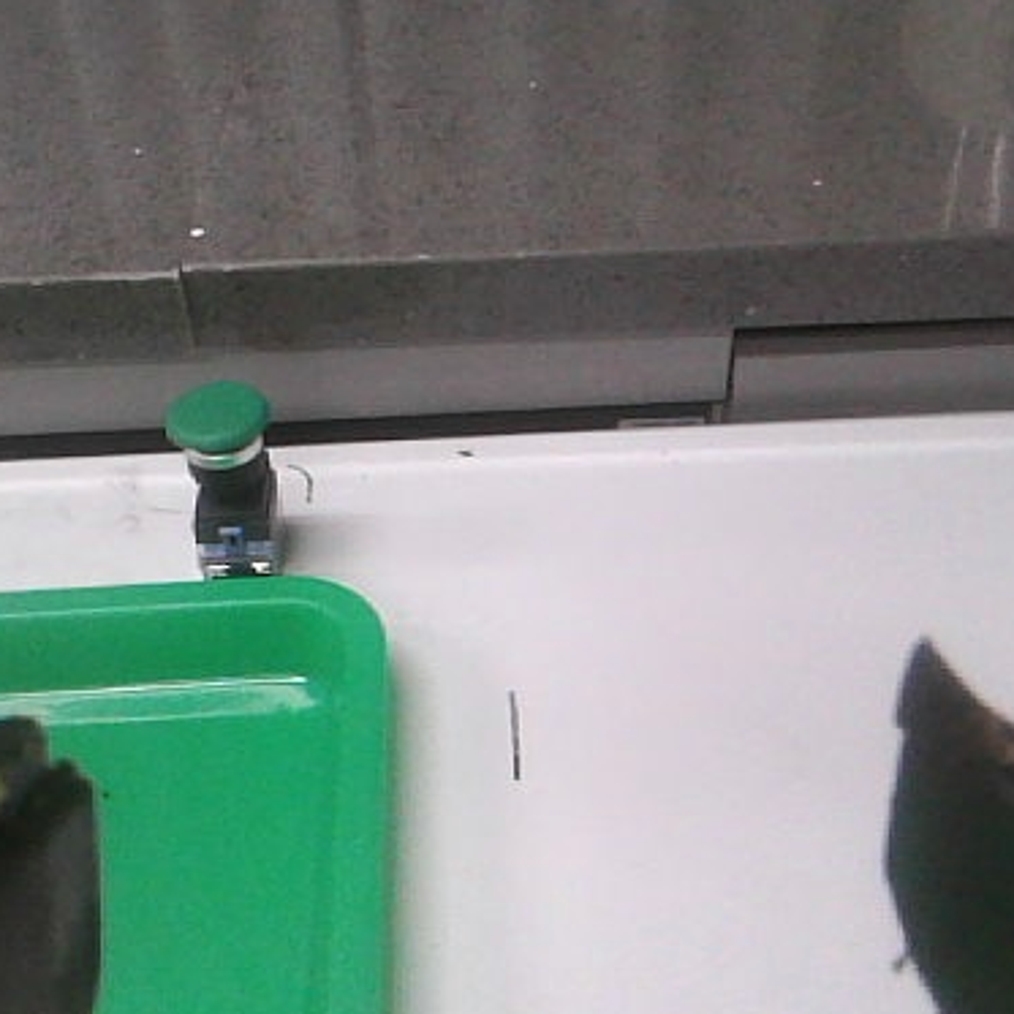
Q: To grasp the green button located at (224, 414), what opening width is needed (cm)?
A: 3.7cm
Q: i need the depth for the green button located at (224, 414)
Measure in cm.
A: Maybe 49.0cm.
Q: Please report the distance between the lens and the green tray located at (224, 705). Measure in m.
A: 0.476m or so.
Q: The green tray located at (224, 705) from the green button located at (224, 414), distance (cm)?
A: My estimate is 10.4cm.
